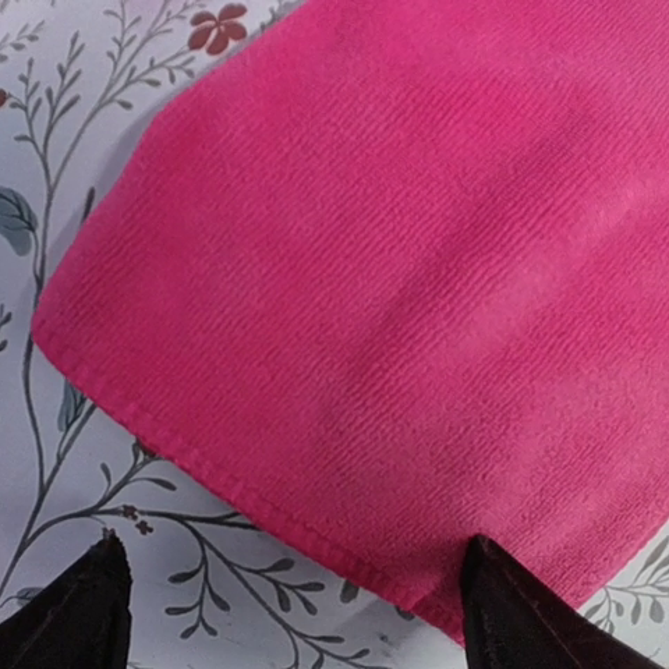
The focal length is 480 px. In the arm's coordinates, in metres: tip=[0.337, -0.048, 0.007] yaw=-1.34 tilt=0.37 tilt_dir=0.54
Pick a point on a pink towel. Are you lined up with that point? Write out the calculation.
Pink towel: at (407, 279)
Spot straight below the gripper: (297, 560)
Gap right in the image ≈ 0.021 m
Gap up in the image ≈ 0.061 m
Image right, in the arm's axes = (cos(yaw), sin(yaw)) = (cos(-1.34), sin(-1.34)) = (0.229, -0.973)
Image up, in the arm's axes = (-sin(yaw), cos(yaw)) = (0.973, 0.229)
Move = gap right × image right + gap up × image up = 0.021 × (0.229, -0.973) + 0.061 × (0.973, 0.229) = (0.064, -0.006) m
Target = tip + move = (0.337, -0.048) + (0.064, -0.006) = (0.401, -0.054) m
Length of the move = √(0.064² + (-0.006)²) = 0.064 m
Lined up (within 0.02 m)? 0.064 ≥ 0.02, so no
